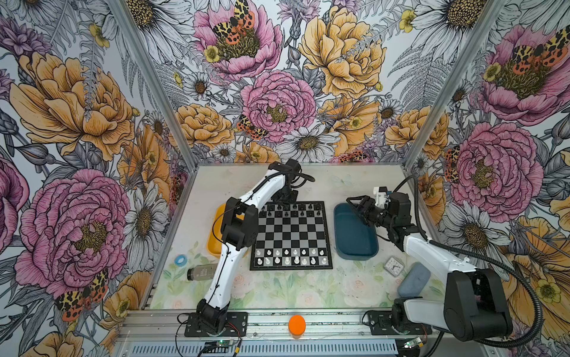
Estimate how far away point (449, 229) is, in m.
0.962
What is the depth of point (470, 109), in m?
0.845
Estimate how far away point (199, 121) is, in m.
1.071
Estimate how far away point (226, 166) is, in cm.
126.5
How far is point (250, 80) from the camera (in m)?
0.926
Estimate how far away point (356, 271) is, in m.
0.869
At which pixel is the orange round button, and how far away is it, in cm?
(297, 324), 67.0 cm
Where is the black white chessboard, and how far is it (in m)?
(290, 235), 0.947 m
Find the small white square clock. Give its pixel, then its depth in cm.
(393, 266), 86.3 cm
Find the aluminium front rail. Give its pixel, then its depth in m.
(152, 325), 0.769 m
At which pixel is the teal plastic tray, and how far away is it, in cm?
(356, 239), 93.2 cm
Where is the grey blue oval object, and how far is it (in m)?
(414, 282), 0.812 m
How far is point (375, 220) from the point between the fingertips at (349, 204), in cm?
13.2
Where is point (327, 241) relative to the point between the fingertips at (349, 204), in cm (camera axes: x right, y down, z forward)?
-7.7, 15.6, 5.9
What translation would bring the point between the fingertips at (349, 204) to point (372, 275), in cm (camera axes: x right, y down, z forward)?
8.7, 26.9, -0.6
